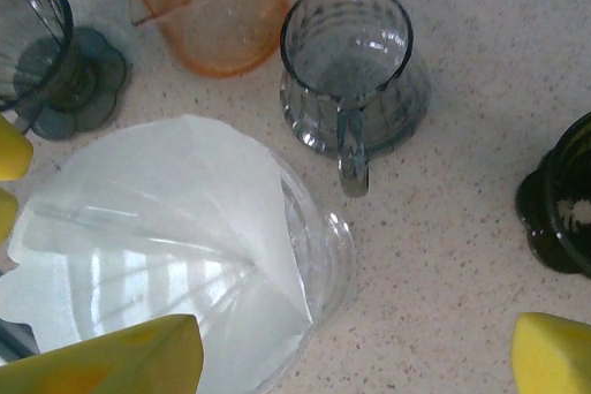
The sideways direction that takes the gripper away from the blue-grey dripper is right.
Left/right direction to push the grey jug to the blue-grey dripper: left.
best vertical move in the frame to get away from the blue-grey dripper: down
